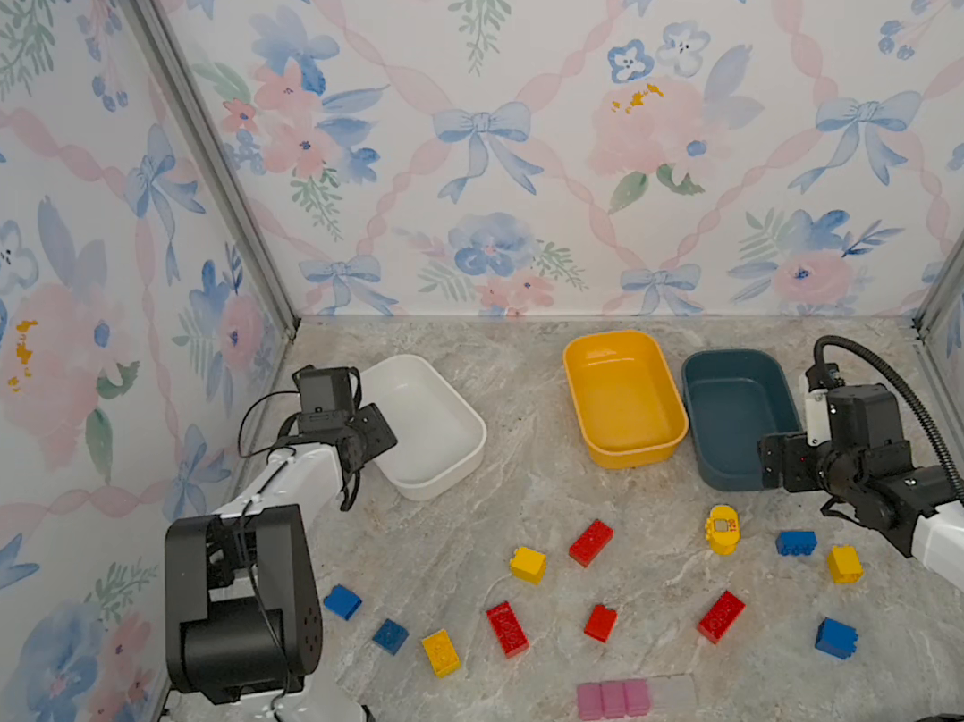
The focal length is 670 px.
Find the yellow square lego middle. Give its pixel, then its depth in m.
(527, 564), 0.909 m
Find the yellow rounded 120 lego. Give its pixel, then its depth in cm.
(723, 520), 94.6 cm
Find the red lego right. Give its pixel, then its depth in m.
(727, 605), 0.880 m
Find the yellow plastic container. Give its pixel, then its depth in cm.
(629, 407), 109.2 cm
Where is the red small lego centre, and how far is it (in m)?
(602, 619), 0.881 m
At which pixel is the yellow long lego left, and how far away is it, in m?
(439, 643), 0.848 m
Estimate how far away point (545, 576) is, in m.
0.92
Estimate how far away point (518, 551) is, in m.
0.92
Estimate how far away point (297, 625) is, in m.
0.48
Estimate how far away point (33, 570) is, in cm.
67.0
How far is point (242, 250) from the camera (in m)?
1.10
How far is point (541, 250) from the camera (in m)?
1.16
